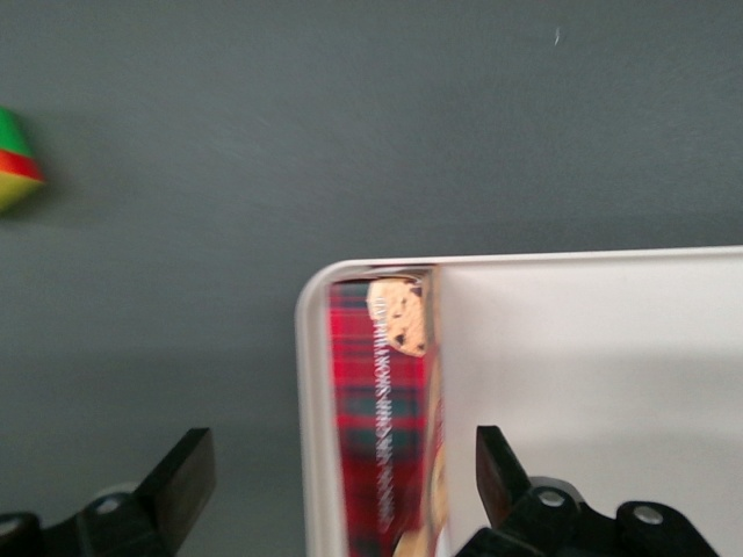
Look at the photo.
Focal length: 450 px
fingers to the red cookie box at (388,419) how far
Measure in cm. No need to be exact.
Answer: Distance is 2 centimeters.
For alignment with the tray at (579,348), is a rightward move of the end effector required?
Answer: yes
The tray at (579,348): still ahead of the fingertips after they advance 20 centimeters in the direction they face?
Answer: no
